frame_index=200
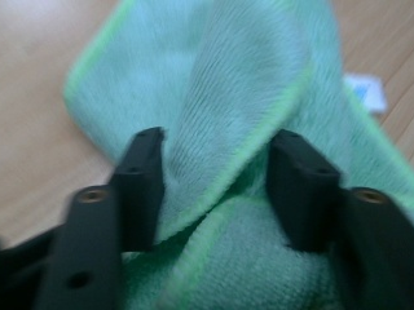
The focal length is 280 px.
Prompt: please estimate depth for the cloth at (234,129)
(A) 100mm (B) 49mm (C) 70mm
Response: (A) 100mm

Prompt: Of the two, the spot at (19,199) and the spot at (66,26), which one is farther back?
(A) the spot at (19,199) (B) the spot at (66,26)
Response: (B) the spot at (66,26)

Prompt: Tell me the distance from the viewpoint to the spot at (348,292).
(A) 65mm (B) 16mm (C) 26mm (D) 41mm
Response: (A) 65mm

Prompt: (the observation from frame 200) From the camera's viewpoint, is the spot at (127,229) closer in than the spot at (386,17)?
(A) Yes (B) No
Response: (A) Yes

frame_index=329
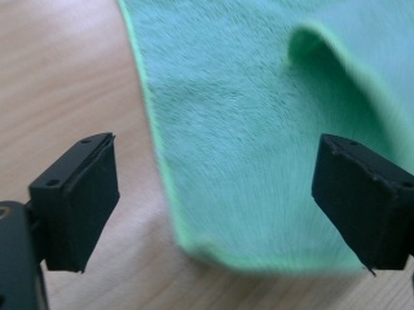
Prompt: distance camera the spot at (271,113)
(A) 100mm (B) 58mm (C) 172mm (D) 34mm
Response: (C) 172mm

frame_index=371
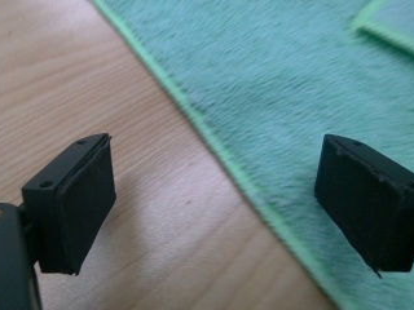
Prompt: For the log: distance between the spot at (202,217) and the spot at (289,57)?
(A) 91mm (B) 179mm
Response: (A) 91mm

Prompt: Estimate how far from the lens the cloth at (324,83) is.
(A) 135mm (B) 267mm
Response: (A) 135mm

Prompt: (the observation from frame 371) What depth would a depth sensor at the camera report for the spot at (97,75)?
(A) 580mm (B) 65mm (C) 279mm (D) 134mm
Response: (D) 134mm

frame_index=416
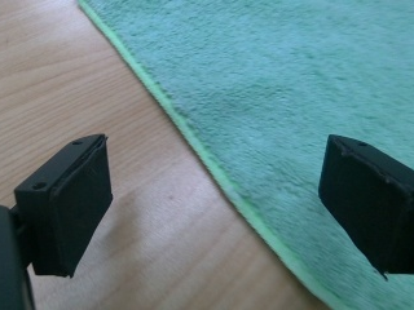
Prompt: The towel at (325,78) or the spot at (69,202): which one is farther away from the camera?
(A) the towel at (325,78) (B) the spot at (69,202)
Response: (A) the towel at (325,78)

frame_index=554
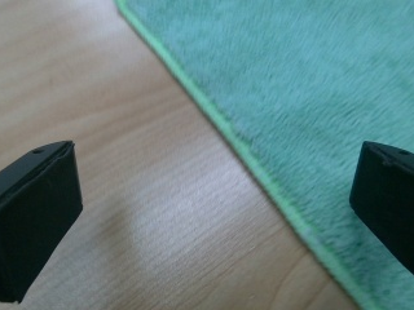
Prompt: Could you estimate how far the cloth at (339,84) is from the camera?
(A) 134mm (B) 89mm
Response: (A) 134mm

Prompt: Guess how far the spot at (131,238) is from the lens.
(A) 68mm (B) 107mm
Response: (B) 107mm

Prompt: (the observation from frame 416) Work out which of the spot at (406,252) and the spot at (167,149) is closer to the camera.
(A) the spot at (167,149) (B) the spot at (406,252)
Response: (B) the spot at (406,252)

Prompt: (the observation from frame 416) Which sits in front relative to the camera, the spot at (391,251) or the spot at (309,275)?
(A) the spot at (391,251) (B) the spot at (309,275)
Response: (A) the spot at (391,251)

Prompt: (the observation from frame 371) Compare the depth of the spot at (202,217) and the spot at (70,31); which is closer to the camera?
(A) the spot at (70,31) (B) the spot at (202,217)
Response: (B) the spot at (202,217)

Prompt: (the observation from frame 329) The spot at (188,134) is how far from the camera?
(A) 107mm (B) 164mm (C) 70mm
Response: (B) 164mm

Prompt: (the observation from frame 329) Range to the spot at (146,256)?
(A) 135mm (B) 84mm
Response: (A) 135mm

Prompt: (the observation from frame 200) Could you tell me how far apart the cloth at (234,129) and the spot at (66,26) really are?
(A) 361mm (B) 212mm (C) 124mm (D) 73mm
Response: (C) 124mm

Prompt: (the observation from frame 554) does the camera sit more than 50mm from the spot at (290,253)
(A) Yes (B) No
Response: (A) Yes

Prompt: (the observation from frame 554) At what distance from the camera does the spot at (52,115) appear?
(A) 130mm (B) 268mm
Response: (A) 130mm

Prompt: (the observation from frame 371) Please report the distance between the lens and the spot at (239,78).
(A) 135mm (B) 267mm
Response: (A) 135mm

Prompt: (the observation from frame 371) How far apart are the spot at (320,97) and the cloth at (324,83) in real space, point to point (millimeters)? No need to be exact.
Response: 9mm

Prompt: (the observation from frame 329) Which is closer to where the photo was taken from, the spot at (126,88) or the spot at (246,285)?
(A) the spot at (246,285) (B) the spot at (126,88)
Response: (A) the spot at (246,285)

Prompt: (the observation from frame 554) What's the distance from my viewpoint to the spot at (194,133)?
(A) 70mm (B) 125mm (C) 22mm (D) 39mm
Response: (B) 125mm

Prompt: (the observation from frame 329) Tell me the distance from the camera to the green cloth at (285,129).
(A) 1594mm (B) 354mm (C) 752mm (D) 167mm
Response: (D) 167mm

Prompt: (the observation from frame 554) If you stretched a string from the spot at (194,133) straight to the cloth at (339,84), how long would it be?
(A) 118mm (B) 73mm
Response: (B) 73mm

